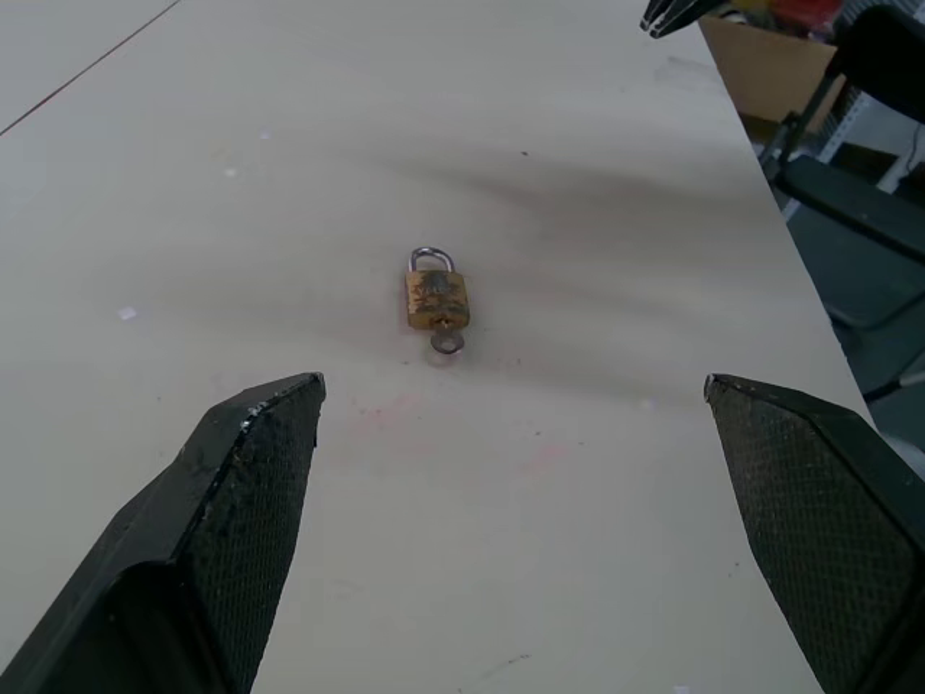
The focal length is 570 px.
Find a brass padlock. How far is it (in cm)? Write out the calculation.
Pixel: (438, 302)
Edge pixels: (408, 300), (467, 300)
Apparent span = 467 - 408 = 59 px
Actual span ~ 2.1 cm
Depth = focal length * actual span / apparent span = 570 * 2.1 / 59 = 20.3 cm
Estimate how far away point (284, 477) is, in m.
0.081
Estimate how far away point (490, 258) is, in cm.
23.1
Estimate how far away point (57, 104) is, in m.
0.263
